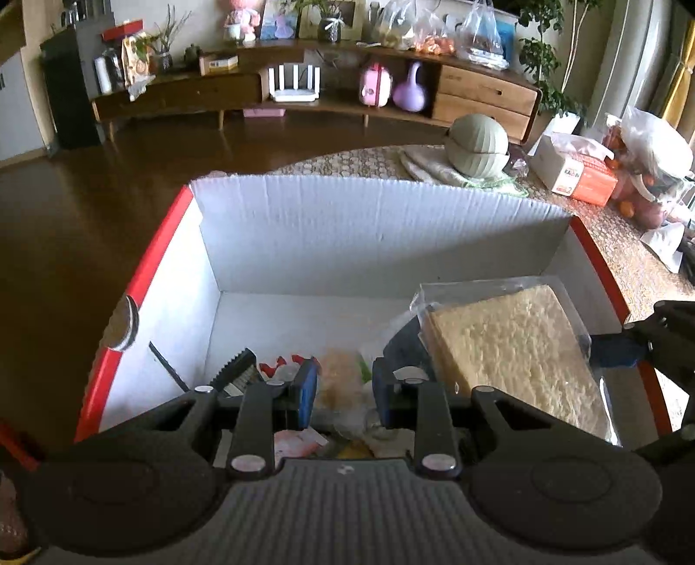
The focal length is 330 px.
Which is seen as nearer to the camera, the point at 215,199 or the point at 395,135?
the point at 215,199

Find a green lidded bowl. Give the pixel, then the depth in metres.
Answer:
(478, 146), 0.355 metres

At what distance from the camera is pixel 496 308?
15.3cm

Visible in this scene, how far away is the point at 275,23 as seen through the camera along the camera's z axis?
1272mm

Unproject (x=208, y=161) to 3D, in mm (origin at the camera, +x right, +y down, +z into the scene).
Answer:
(-646, -607, 1368)

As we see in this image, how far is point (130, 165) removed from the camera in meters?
1.365

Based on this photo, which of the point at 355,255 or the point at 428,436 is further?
the point at 355,255

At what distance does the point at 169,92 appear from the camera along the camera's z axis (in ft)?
4.354

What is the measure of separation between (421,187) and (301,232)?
0.085m

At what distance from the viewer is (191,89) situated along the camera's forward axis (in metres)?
1.327

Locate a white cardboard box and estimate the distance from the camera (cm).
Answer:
(369, 230), 21.8 cm

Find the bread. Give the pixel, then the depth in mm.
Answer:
[513, 348], 142 mm

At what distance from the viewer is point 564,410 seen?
0.402 feet

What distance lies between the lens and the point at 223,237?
219mm

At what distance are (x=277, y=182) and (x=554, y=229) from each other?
0.655 feet

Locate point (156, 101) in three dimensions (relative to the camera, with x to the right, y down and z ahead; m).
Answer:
(-1.040, -1.042, 1.358)

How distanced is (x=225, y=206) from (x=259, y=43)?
1632mm

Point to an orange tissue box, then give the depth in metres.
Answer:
(574, 174), 0.384 metres

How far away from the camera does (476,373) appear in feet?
0.449

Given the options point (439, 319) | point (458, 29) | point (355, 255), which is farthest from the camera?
point (458, 29)

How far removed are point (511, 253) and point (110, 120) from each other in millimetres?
2212
